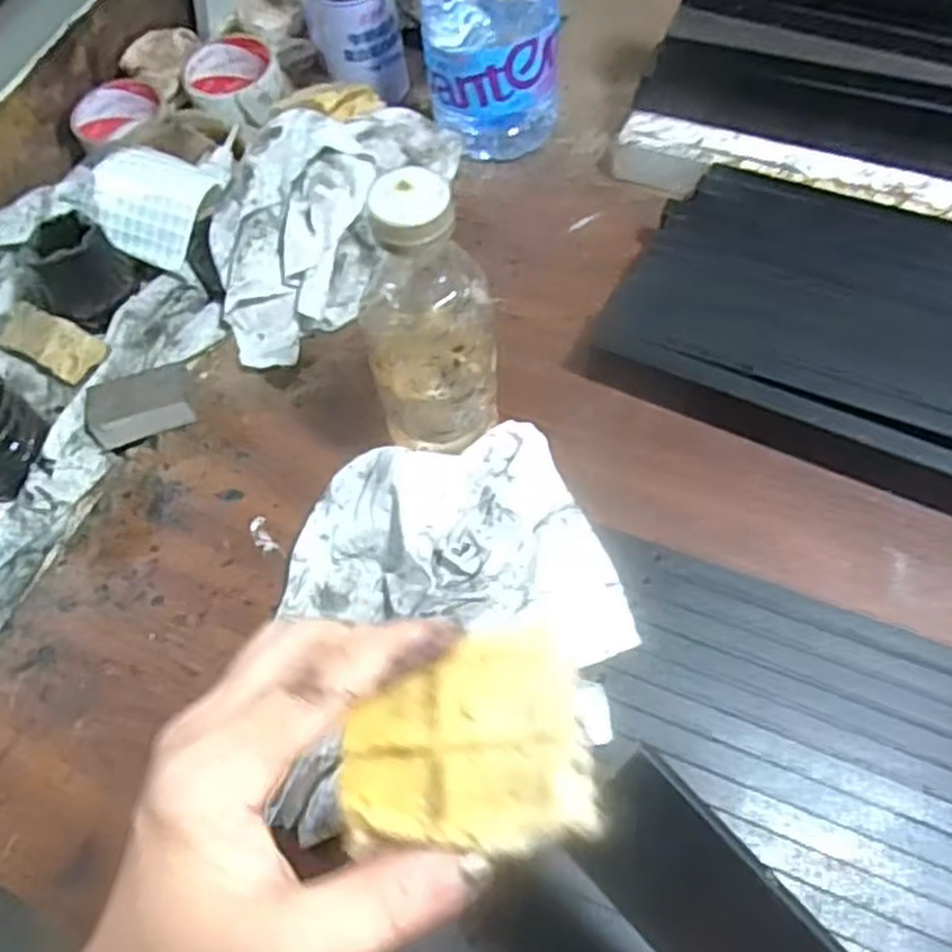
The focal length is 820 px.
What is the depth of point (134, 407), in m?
0.560
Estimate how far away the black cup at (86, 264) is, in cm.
60.7
